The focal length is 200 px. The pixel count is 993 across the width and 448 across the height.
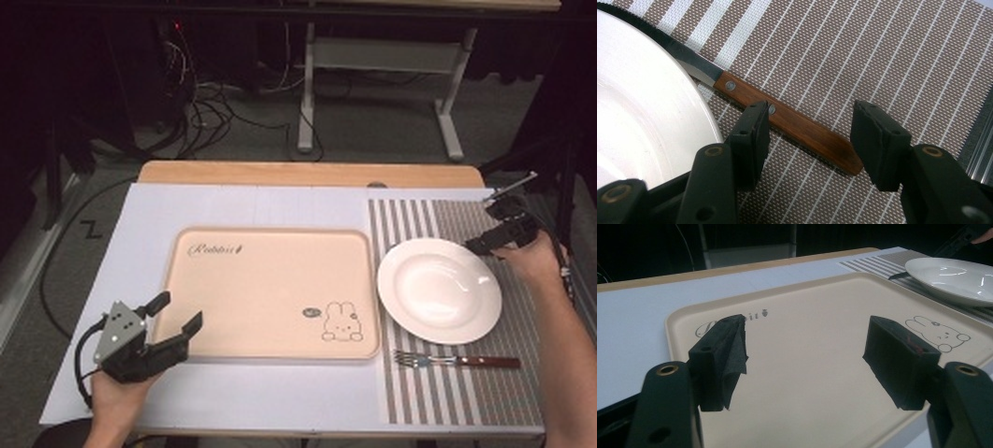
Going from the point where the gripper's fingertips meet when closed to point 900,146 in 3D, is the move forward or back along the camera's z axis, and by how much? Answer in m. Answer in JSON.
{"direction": "back", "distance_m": 0.043}

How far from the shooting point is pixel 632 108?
0.101 meters

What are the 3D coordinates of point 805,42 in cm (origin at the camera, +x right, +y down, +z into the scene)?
(0.7, -4.5, 13.2)

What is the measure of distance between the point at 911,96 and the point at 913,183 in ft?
0.273

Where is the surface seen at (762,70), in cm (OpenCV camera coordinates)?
(-2.0, -2.6, 13.0)

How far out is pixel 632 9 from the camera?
13.2 cm

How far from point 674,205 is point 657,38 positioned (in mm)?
111

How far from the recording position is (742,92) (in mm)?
121

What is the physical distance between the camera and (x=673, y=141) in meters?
0.094

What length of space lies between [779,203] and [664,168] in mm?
65

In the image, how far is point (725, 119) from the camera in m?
0.126

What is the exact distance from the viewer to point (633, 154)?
112 mm

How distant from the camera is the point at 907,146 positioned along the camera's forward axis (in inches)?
2.74

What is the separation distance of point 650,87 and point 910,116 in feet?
0.481

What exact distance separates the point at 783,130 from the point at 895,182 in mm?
63

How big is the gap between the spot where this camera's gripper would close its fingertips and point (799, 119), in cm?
0.9

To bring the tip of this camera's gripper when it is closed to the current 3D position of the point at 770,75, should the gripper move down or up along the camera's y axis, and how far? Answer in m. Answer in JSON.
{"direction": "up", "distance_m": 0.029}

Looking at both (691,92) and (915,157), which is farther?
(691,92)

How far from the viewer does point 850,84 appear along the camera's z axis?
0.131 meters

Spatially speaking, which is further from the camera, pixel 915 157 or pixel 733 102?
pixel 733 102

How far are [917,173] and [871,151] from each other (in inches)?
0.81

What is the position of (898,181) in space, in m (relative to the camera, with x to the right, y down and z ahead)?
(0.038, 0.026, 0.075)

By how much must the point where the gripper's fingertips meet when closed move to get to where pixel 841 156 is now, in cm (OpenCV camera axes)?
(1.8, 1.9, 0.4)

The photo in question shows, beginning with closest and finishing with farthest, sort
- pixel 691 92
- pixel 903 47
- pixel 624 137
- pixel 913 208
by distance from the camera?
pixel 913 208
pixel 691 92
pixel 624 137
pixel 903 47

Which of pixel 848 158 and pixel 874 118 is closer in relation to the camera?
pixel 874 118

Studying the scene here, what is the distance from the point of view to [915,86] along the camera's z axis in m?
0.132

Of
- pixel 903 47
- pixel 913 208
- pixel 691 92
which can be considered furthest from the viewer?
pixel 903 47
